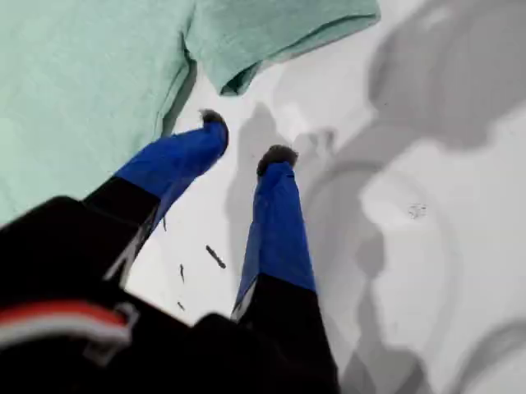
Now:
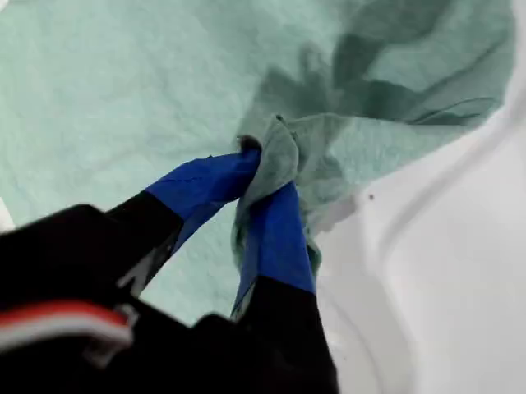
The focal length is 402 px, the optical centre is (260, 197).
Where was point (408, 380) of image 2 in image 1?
[309, 171]
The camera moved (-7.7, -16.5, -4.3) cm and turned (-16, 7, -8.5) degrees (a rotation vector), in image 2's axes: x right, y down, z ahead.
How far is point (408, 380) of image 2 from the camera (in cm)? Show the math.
In image 1: (309, 171)
Lens distortion: small
With the camera's turn undone = (309, 171) rotated by (16, -7, 8.5) degrees = (273, 58)
Shift in y = 58 - 380 = -322 px
Pixels from centre = 58 - 197 = -139 px
Depth = (focal length * move down - pixels from centre * move ahead) / shift = (402 * (-16.5) - (-139) * (-4.3)) / (-322) = (-6633 - 597.7) / (-322) = -7230.7 / (-322) = 22.5 cm
